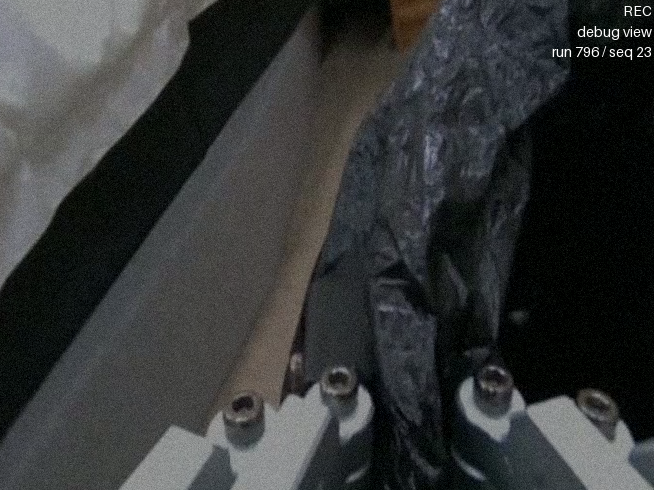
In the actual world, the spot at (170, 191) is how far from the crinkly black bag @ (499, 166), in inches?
20.6 inches
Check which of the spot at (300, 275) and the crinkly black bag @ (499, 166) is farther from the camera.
the spot at (300, 275)
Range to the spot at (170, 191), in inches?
23.1 inches
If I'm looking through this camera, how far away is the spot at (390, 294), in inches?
4.2 inches
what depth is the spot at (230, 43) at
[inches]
27.6 inches
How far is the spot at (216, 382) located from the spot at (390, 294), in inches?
21.4 inches
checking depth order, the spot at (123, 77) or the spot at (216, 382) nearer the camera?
the spot at (123, 77)
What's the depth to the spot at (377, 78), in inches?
45.4 inches
